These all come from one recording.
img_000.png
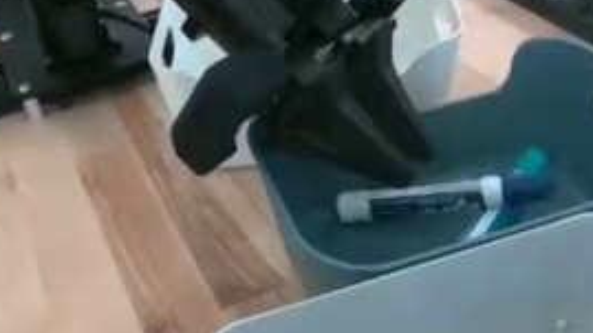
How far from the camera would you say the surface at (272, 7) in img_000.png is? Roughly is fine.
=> 36 cm
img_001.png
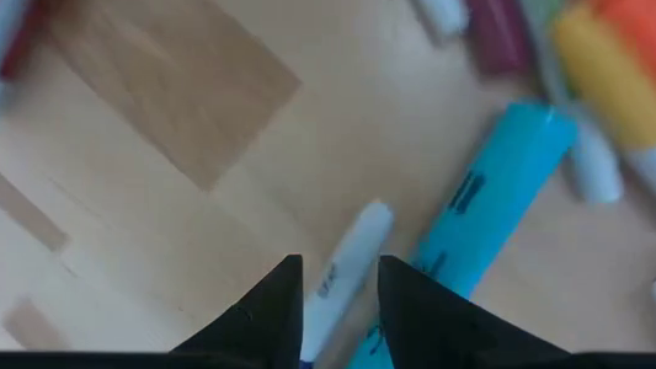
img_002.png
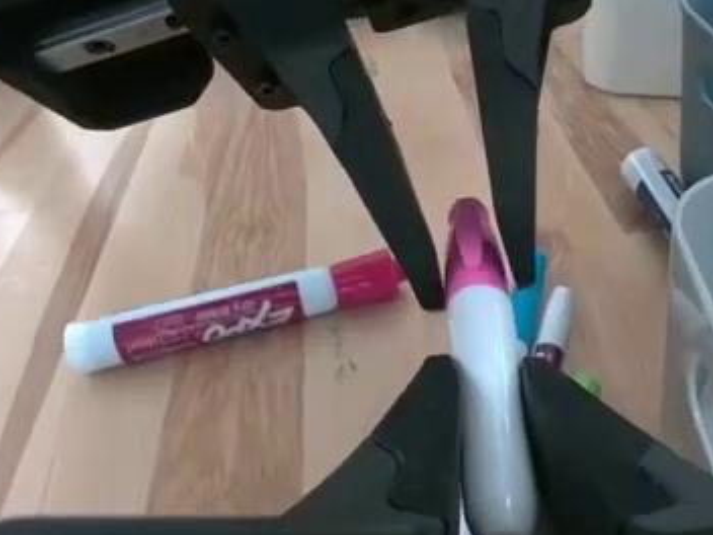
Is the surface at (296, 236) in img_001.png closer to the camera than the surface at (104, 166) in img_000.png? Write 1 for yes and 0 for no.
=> 1
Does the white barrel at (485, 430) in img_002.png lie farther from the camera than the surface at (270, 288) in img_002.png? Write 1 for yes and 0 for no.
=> 0
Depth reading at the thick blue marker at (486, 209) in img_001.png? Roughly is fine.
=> 10 cm
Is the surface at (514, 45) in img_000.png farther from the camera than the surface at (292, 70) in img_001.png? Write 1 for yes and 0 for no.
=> 1
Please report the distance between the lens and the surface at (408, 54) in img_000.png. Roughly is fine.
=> 55 cm
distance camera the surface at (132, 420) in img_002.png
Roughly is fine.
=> 22 cm
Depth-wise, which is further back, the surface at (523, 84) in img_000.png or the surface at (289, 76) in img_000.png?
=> The surface at (523, 84) in img_000.png
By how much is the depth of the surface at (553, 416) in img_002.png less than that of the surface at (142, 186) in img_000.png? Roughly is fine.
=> 40 cm
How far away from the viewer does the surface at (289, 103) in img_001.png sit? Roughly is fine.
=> 12 cm
